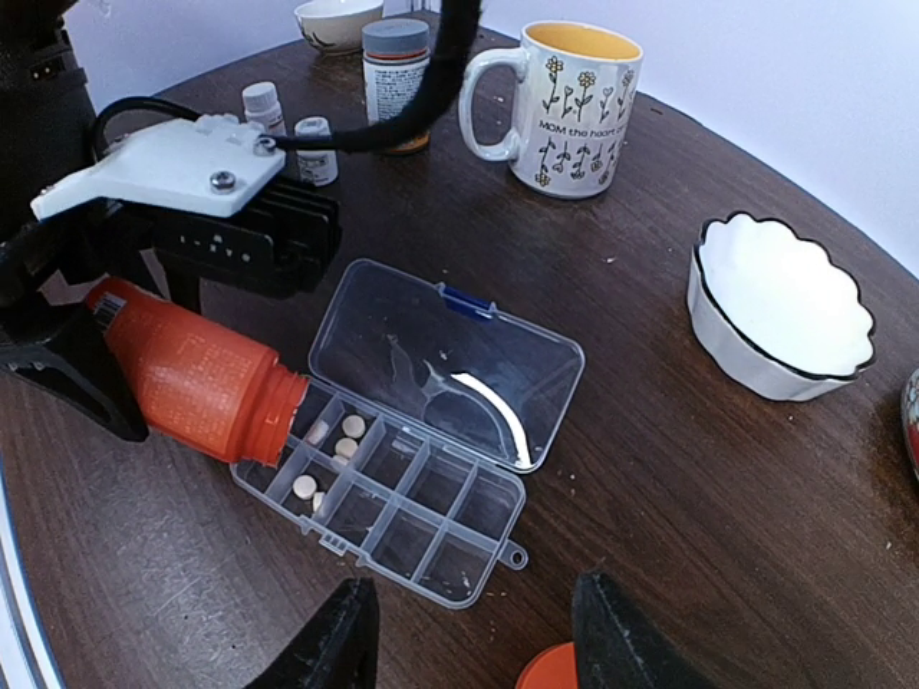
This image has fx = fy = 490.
Query: If this scene were split into depth-ordered layers for compositing, would the layer for the flowered mug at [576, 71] sit below the layer for the orange bottle at [211, 388]?
Result: yes
Query: Suppose a lens blur is added that grows stronger with distance from the camera. Which of the flowered mug or the orange cap at [553, 668] would be more blurred?
Result: the flowered mug
Query: When pixel columns are numbered from the right, which object has the smaller column index, the flowered mug or the orange bottle at [211, 388]?
Result: the flowered mug
Query: In Hebrew reading order, which of the orange bottle at [211, 388] or the flowered mug would be read last?
Result: the orange bottle
